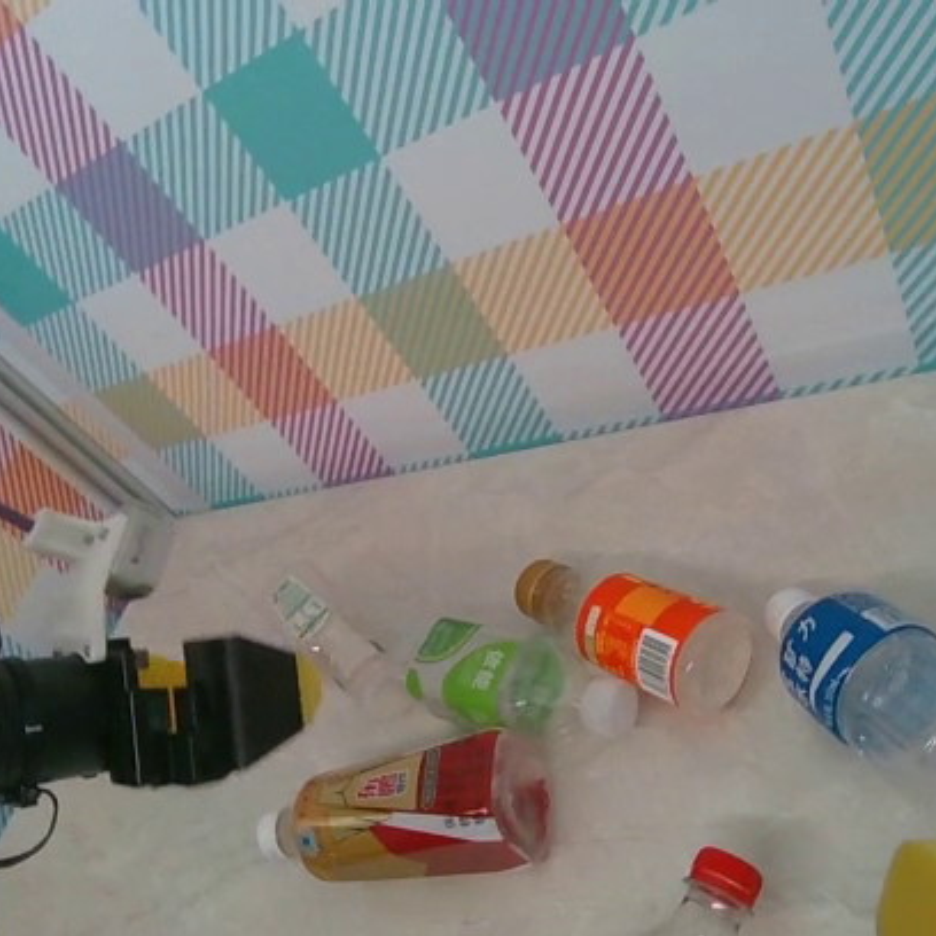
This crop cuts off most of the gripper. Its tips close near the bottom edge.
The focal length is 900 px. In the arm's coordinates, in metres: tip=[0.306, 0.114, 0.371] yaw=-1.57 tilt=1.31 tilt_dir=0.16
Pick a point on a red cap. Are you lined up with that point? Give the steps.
Red cap: at (716, 870)
Going straight down, the gripper lands: below the image
Error right in the image ≈ -0.034 m
Error up in the image ≈ 0.148 m
Image right, in the arm's axes = (cos(yaw), sin(yaw)) = (cos(-1.57), sin(-1.57)) = (0.001, -1.000)
Image up, in the arm's axes = (-sin(yaw), cos(yaw)) = (1.000, 0.001)
Move = error right × image right + error up × image up = -0.034 × (0.001, -1.000) + 0.148 × (1.000, 0.001) = (0.148, 0.034) m
Goal = tip + move = (0.306, 0.114) + (0.148, 0.034) = (0.454, 0.148) m
Length of the move = √(0.148² + 0.034²) = 0.152 m
Lined up (within 0.02 m)? 0.152 ≥ 0.02, so no
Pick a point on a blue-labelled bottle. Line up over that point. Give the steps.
Blue-labelled bottle: at (870, 671)
Going straight down, the gripper lands: below the image
Error right in the image ≈ 0.058 m
Error up in the image ≈ 0.211 m
Image right, in the arm's axes = (cos(yaw), sin(yaw)) = (cos(-1.57), sin(-1.57)) = (0.001, -1.000)
Image up, in the arm's axes = (-sin(yaw), cos(yaw)) = (1.000, 0.001)
Move = error right × image right + error up × image up = 0.058 × (0.001, -1.000) + 0.211 × (1.000, 0.001) = (0.211, -0.058) m
Goal = tip + move = (0.306, 0.114) + (0.211, -0.058) = (0.517, 0.056) m
Length of the move = √(0.211² + (-0.058)²) = 0.219 m
Lined up before the move (within 0.02 m)? 0.219 ≥ 0.02, so no
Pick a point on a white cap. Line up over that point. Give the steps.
White cap: at (611, 700)
Going straight down, the gripper lands: below the image
Error right in the image ≈ -0.067 m
Error up in the image ≈ 0.255 m
Image right, in the arm's axes = (cos(yaw), sin(yaw)) = (cos(-1.57), sin(-1.57)) = (0.001, -1.000)
Image up, in the arm's axes = (-sin(yaw), cos(yaw)) = (1.000, 0.001)
Move = error right × image right + error up × image up = -0.067 × (0.001, -1.000) + 0.255 × (1.000, 0.001) = (0.255, 0.067) m
Goal = tip + move = (0.306, 0.114) + (0.255, 0.067) = (0.561, 0.181) m
Length of the move = √(0.255² + 0.067²) = 0.264 m
Lined up before the move (within 0.02 m)? 0.264 ≥ 0.02, so no
